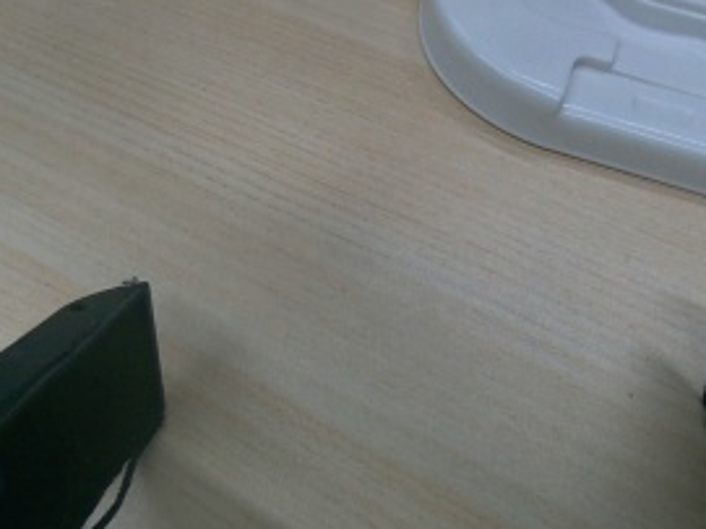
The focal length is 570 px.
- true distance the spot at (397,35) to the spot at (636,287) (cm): 8
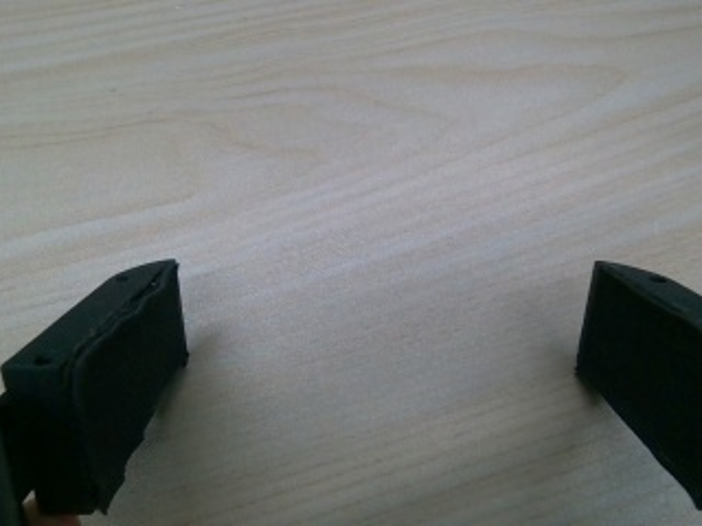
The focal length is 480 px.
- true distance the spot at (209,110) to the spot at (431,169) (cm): 6
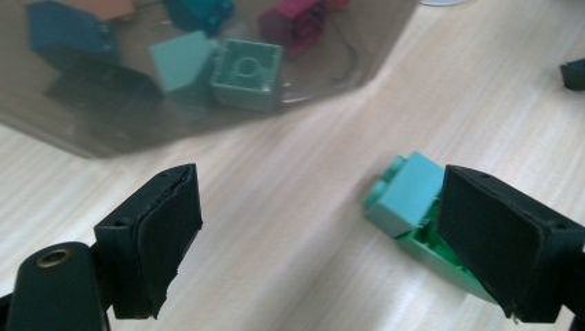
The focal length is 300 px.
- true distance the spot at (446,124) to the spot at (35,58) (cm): 19
